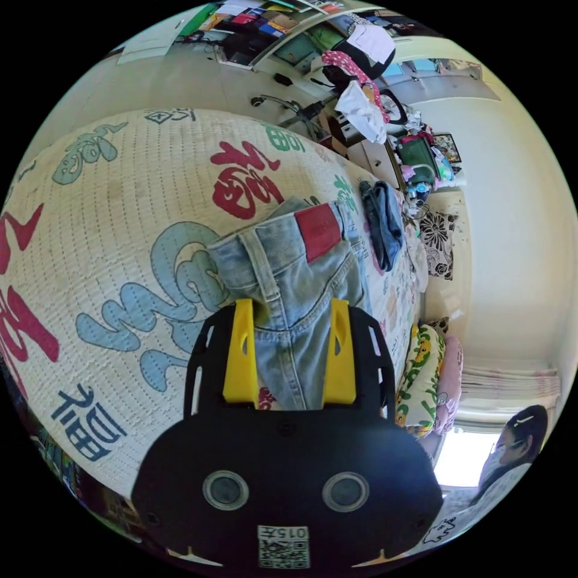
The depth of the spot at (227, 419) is 46mm.
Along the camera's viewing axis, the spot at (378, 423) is 45mm out.
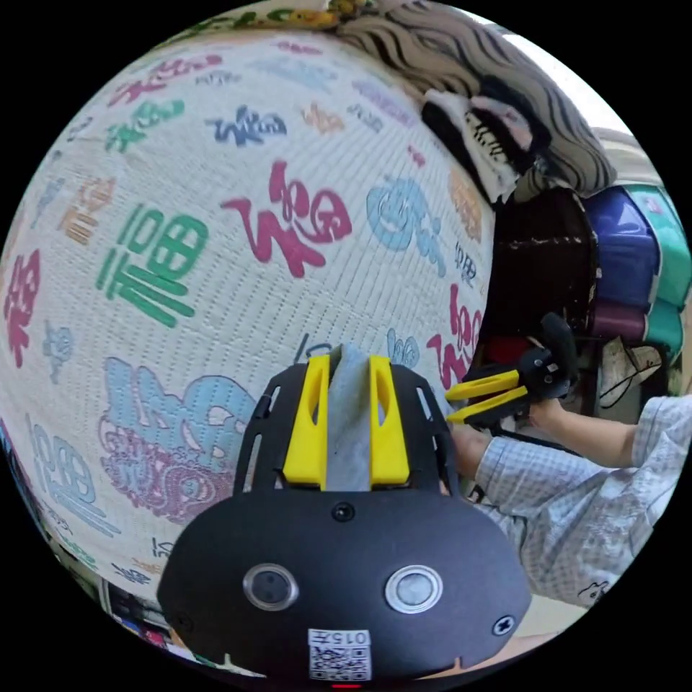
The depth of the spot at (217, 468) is 137mm.
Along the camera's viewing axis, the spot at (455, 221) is 286mm out.
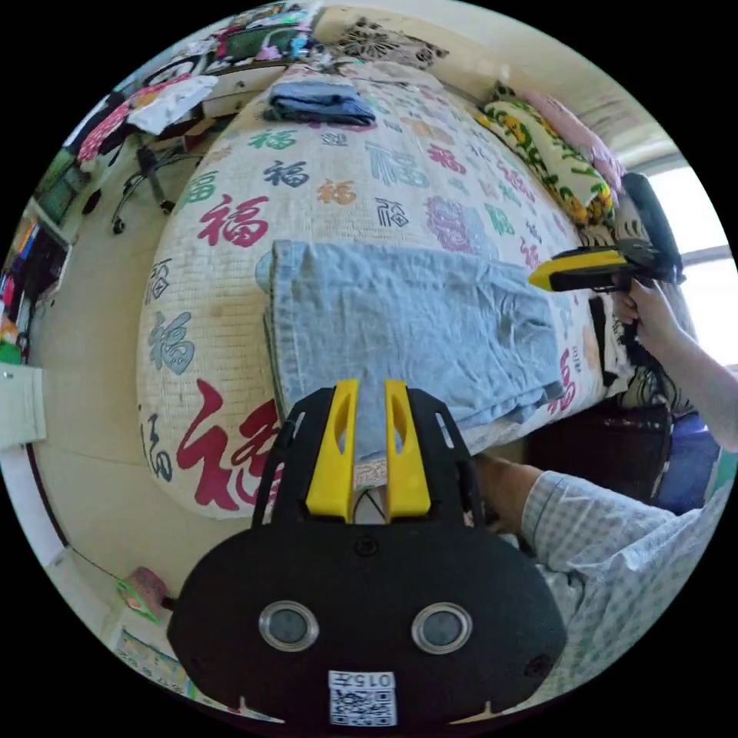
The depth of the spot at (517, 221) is 416mm.
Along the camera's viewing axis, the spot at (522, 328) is 298mm out.
